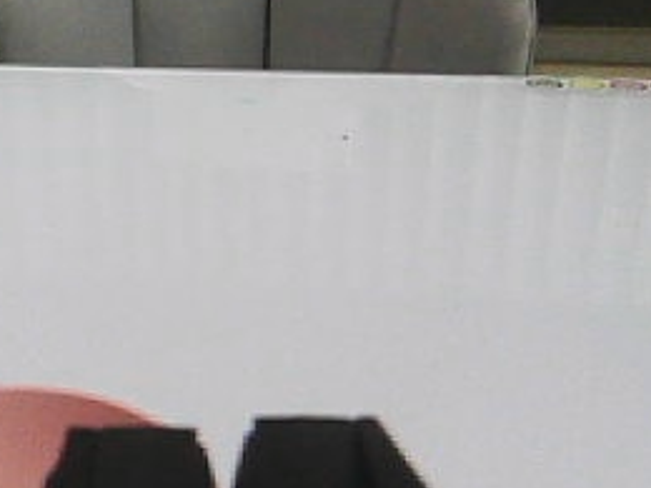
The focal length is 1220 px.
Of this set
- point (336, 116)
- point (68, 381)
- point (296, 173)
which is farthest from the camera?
point (336, 116)

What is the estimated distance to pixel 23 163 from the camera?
29.33 inches

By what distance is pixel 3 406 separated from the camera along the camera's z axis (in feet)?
1.352

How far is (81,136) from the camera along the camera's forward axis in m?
0.793

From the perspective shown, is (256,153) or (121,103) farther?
(121,103)

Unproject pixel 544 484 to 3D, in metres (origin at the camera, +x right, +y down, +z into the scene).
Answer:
(0.080, 0.088, 0.469)

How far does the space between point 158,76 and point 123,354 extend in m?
0.413

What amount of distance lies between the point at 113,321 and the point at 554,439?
0.204 metres

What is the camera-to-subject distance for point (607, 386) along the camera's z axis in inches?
21.06

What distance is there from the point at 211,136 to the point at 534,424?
1.189 feet

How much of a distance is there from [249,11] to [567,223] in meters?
0.640

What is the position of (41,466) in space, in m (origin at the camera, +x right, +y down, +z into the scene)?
(-0.096, 0.075, 0.411)

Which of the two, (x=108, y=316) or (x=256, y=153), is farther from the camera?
(x=256, y=153)

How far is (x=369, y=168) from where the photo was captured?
2.475 feet

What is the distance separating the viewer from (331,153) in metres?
0.776

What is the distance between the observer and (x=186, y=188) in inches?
28.30

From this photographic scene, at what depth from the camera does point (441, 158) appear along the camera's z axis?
770 mm

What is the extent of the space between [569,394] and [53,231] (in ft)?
0.949

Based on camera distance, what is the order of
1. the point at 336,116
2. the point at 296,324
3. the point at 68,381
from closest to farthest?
the point at 68,381, the point at 296,324, the point at 336,116

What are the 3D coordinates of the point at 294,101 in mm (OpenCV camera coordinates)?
(-22, -101, 865)

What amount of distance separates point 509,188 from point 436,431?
0.267 m

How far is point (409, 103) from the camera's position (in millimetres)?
863
